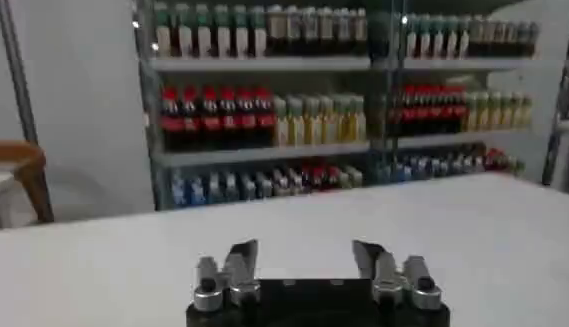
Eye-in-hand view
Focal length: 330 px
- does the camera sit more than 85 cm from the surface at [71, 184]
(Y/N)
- Y
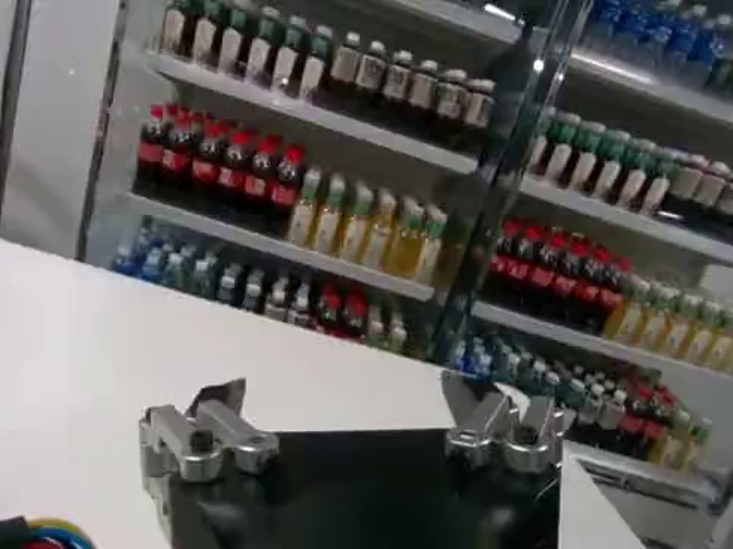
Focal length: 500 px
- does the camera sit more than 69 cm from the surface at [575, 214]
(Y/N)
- Y
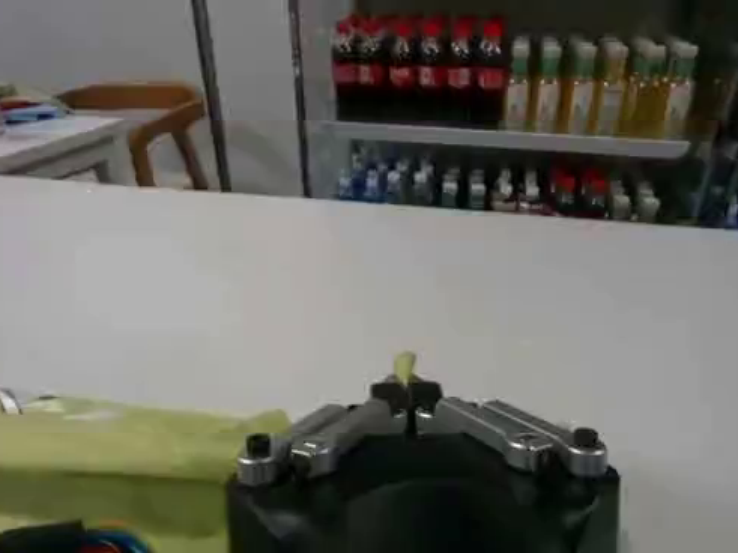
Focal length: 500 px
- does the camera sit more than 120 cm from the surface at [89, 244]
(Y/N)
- N
